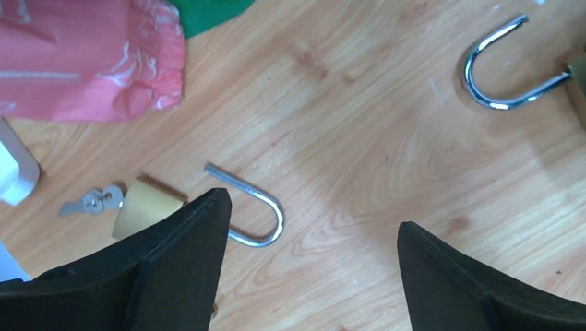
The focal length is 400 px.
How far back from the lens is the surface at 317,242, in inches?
~12.8 inches
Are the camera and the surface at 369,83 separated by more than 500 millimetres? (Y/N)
N
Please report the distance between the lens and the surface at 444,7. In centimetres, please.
~28.4 centimetres
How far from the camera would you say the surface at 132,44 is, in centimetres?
~23.7 centimetres
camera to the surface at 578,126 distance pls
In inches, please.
~11.1 inches
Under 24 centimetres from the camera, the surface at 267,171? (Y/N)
N
